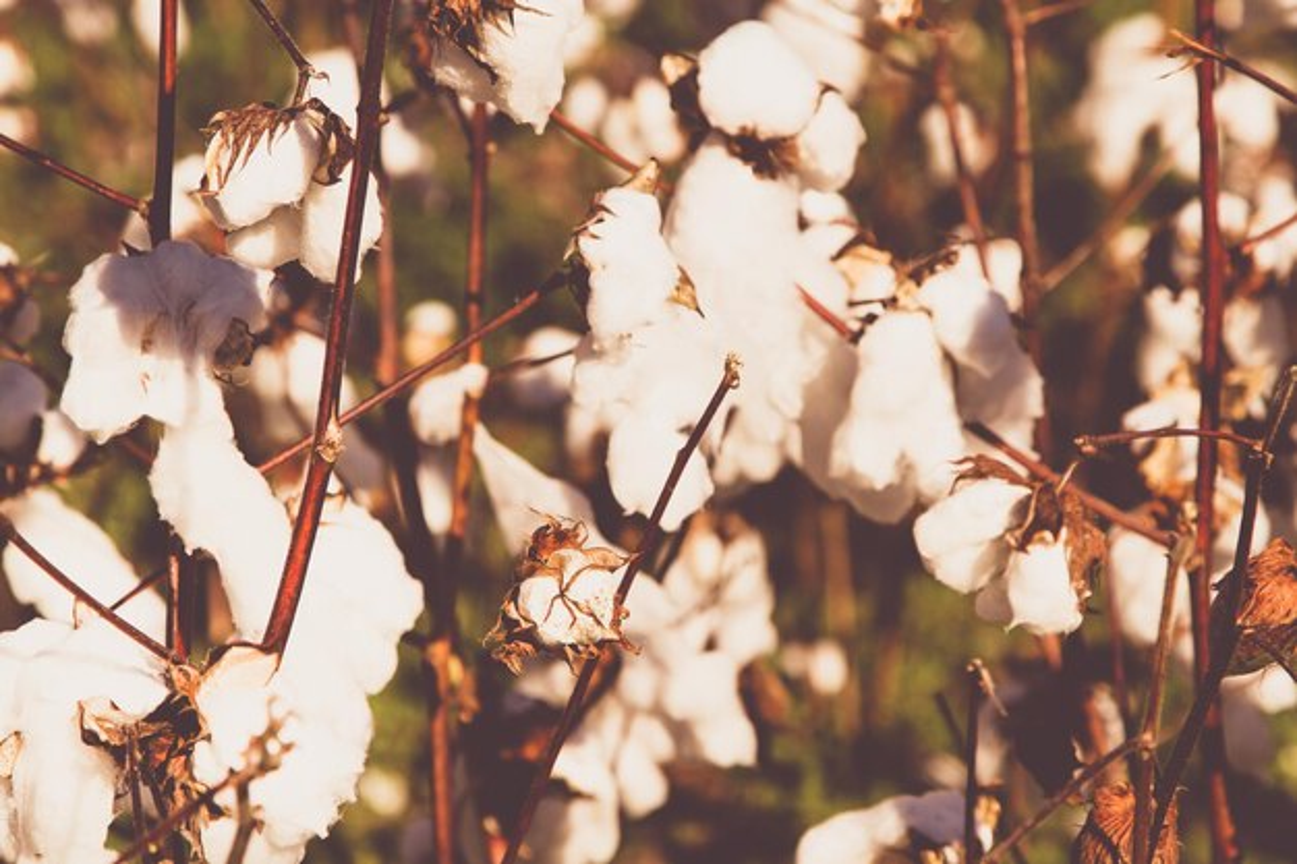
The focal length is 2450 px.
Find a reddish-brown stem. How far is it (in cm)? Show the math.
Location: (423, 367)
Endpoints: (262, 471), (564, 276)
Size in pixels = √((564 - 262)² + (471 - 276)²) = 359 px
Real size ≈ 11.1 cm
Depth = focal length · real size / size in pixels = 2450 · 11.1 / 359 = 75.8 cm
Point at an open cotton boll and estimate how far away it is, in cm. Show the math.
Location: (154, 336)
Endpoints: (65, 413), (239, 264)
Size in pixels = √((239 - 65)² + (413 - 264)²) = 229 px
Real size ≈ 6.7 cm
Depth = focal length · real size / size in pixels = 2450 · 6.7 / 229 = 71.7 cm
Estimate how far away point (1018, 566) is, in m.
0.764
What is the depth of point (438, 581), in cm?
88.5
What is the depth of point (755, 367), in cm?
86.0
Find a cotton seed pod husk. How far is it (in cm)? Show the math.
Location: (1266, 610)
Endpoints: (1256, 670), (1279, 539)
Size in pixels = √((1279 - 1256)² + (670 - 539)²) = 133 px
Real size ≈ 4.0 cm
Depth = focal length · real size / size in pixels = 2450 · 4.0 / 133 = 73.7 cm
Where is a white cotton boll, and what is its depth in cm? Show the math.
Location: (222, 514)
Endpoints: (181, 429), (262, 632)
Size in pixels = √((262 - 181)² + (632 - 429)²) = 219 px
Real size ≈ 6.6 cm
Depth = focal length · real size / size in pixels = 2450 · 6.6 / 219 = 73.8 cm
